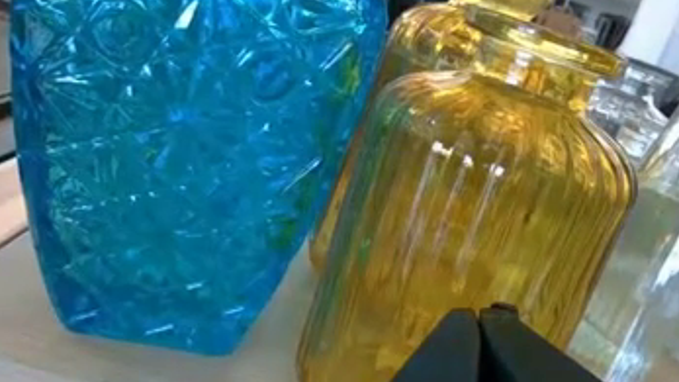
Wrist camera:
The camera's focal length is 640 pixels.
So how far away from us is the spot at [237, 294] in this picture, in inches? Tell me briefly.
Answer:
I'd estimate 5.8 in.
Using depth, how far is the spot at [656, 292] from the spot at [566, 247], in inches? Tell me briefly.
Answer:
Close to 4.2 in.
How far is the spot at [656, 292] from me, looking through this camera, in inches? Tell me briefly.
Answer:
It's about 8.2 in away.
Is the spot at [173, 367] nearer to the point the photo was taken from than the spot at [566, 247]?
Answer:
no
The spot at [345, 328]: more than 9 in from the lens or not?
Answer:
no
